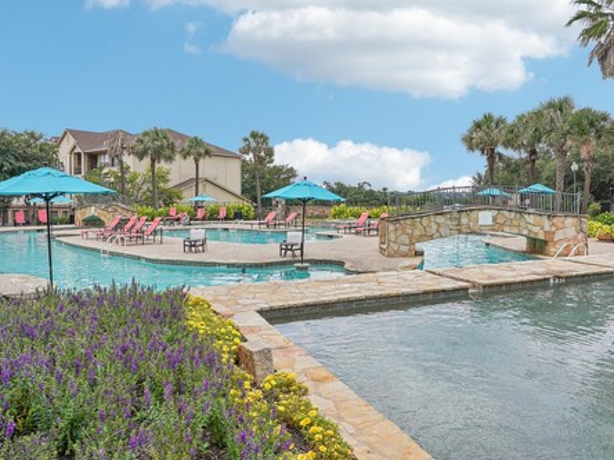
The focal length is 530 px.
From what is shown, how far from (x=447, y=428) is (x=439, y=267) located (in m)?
11.0

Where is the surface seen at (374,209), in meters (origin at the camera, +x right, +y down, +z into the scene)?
(4.43, -1.38, 34.91)

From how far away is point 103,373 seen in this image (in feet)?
11.8

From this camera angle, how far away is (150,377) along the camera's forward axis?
12.2ft

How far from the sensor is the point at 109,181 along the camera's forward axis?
45.7m

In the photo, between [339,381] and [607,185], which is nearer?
[339,381]

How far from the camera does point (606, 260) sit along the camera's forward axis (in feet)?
47.3

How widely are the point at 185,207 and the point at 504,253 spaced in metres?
25.2

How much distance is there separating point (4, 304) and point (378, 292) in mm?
5950

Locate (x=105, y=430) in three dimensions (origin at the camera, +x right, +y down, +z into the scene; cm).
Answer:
(-104, 104, 283)

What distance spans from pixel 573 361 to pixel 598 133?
27741 mm

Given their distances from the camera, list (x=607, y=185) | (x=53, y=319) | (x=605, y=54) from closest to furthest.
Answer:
(x=53, y=319) → (x=605, y=54) → (x=607, y=185)

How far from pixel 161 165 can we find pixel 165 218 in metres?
16.3

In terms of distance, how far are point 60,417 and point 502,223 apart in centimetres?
1586

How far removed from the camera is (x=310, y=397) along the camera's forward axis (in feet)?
15.2

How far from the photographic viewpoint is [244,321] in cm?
705

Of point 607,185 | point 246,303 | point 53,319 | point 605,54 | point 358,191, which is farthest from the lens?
point 358,191

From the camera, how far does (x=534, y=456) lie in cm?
423

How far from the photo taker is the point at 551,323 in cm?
840

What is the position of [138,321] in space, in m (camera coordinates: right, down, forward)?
(-1.56, 0.84, 5.01)

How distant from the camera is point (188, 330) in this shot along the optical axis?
504 centimetres

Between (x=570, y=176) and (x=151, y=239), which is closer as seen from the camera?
(x=151, y=239)

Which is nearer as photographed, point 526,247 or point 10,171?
point 526,247
